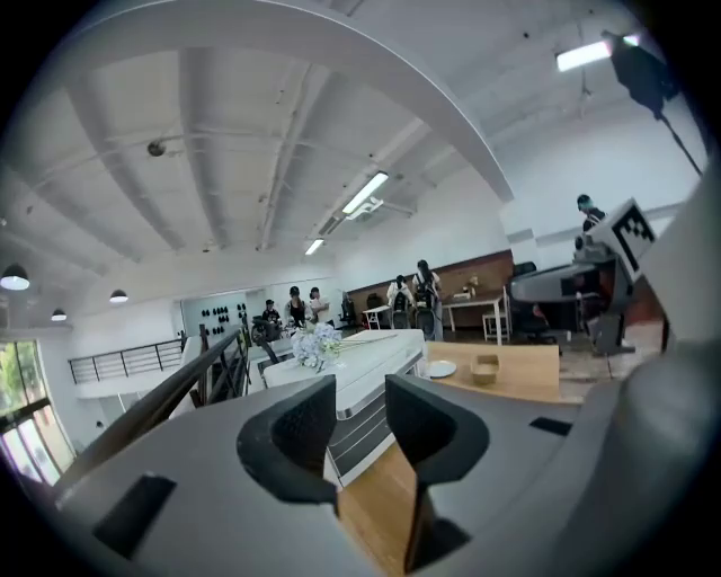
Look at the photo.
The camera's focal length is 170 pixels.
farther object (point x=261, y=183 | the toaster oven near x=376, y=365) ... Point x=261, y=183
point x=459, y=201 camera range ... 281 cm
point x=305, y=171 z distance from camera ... 261 cm
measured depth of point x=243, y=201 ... 298 cm
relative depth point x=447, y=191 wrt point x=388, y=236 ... -150 cm
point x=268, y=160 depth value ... 217 cm
